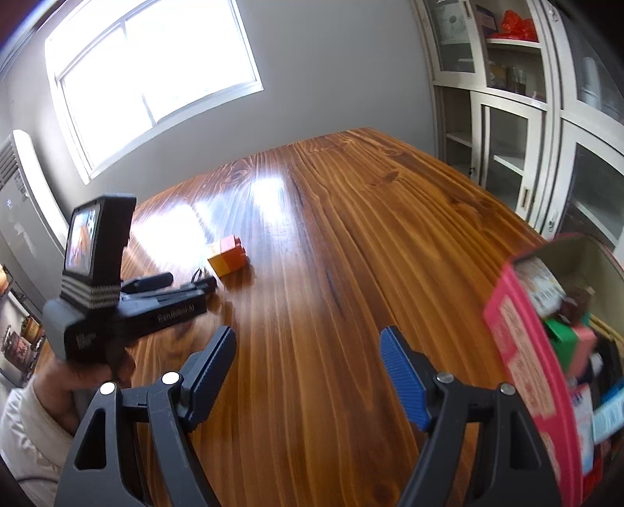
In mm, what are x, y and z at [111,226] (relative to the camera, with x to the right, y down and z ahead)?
(-129, -26, 118)

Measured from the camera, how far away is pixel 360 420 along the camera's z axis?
13.6 centimetres

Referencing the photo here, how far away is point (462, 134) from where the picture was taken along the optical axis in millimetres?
1084

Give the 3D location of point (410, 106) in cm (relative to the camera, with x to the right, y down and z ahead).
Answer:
(60.5, -93.0, 107.3)

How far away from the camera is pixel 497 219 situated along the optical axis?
0.789 ft

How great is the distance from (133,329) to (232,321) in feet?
0.362

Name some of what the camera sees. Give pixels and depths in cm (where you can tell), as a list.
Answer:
- block (227, 256): 27.1 cm
- trinket (199, 274)
- window (156, 66)
- pink box (519, 351)

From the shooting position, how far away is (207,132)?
1.067 metres

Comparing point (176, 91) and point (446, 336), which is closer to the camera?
point (446, 336)

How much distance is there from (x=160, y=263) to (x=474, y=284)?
1.459 ft

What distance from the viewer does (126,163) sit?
1.057 m

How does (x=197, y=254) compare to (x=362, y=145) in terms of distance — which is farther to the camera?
(x=362, y=145)

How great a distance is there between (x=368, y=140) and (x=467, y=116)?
112.5cm

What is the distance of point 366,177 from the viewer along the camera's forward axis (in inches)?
15.55

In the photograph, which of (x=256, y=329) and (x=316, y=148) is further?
(x=316, y=148)

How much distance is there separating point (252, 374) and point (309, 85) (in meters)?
1.298

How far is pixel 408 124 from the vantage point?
1150 mm

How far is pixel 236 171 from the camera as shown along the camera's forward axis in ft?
2.028
